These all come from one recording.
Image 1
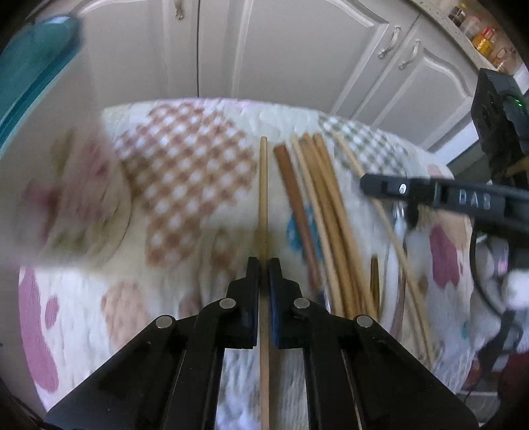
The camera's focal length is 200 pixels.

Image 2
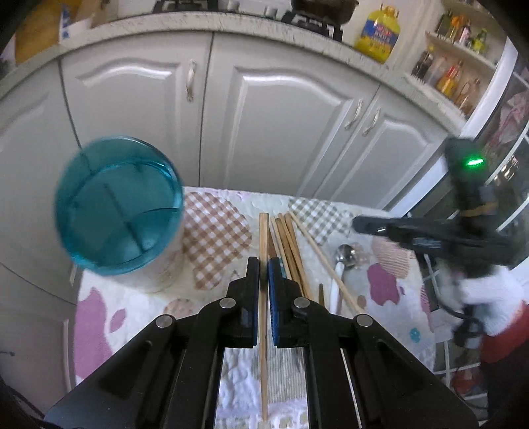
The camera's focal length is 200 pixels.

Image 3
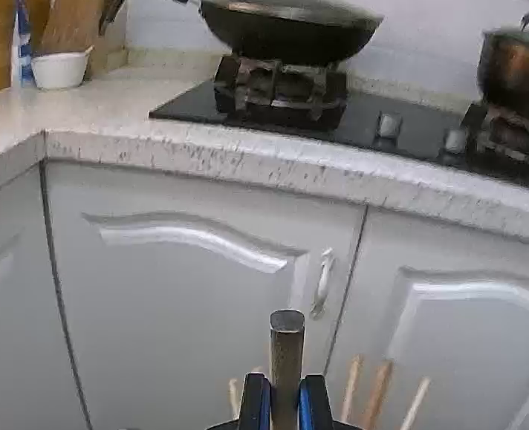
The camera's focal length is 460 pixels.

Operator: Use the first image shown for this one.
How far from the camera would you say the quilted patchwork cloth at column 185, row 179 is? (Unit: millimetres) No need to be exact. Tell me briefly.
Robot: 140 millimeters or so.
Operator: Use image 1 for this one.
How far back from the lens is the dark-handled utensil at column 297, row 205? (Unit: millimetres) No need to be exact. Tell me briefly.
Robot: Looks like 146 millimeters.
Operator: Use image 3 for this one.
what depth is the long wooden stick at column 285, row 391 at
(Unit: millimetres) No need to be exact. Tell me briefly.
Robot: 111 millimeters or so.
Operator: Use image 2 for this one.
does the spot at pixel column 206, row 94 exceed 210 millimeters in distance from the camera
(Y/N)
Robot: Y
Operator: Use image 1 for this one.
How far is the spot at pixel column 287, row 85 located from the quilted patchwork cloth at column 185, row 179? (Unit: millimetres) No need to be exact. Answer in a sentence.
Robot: My estimate is 434 millimeters.
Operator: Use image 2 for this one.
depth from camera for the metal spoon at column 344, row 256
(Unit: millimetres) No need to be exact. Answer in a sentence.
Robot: I'd say 287 millimeters.
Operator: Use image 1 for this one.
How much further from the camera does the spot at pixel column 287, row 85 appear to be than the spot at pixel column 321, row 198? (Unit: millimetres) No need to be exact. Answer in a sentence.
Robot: I'd say 281 millimeters.
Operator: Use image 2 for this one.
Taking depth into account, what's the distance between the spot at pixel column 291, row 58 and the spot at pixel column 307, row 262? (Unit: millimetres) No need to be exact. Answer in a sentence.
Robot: The distance is about 433 millimeters.
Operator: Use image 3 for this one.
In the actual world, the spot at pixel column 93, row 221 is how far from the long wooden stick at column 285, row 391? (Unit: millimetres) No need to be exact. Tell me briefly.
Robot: Around 577 millimeters.
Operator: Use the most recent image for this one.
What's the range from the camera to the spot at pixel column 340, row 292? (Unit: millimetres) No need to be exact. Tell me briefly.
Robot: About 615 millimeters from the camera.
